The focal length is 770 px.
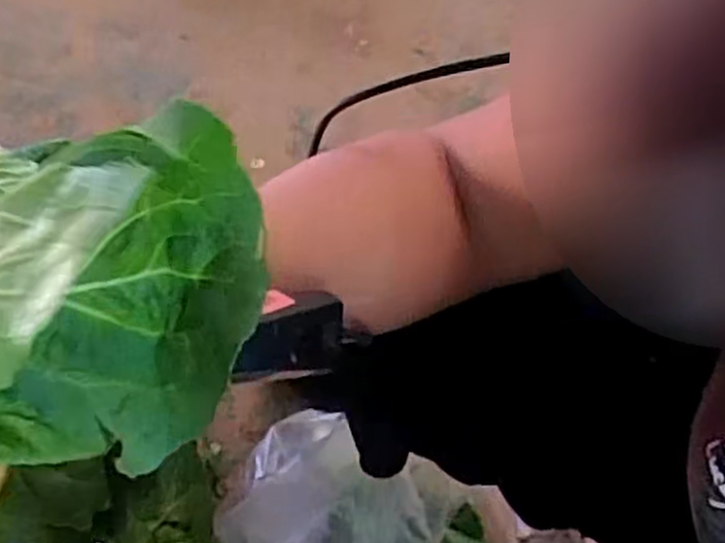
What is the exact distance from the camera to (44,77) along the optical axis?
1072 millimetres

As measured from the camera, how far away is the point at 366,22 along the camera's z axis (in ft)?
3.78

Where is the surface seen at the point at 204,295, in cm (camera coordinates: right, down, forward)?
(-5.6, 0.8, 26.5)

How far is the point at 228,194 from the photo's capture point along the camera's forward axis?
25.8 centimetres

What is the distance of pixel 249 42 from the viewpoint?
1.11 metres

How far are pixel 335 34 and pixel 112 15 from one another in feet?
1.15

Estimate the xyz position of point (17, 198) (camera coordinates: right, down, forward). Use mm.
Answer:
(-95, -20, 203)

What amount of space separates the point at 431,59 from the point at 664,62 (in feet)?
1.62

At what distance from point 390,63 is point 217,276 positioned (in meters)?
0.89

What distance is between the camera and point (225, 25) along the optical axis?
3.698 feet

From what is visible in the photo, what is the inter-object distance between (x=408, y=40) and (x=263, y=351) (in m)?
0.94

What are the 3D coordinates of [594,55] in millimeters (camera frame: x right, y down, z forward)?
(372, -356, 1300)

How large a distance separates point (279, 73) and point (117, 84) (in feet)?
0.76

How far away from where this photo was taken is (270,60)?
110.1cm

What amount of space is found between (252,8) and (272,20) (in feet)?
0.13

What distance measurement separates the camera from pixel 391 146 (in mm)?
369

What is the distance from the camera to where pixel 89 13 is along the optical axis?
1156mm

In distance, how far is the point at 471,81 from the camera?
1.09 meters
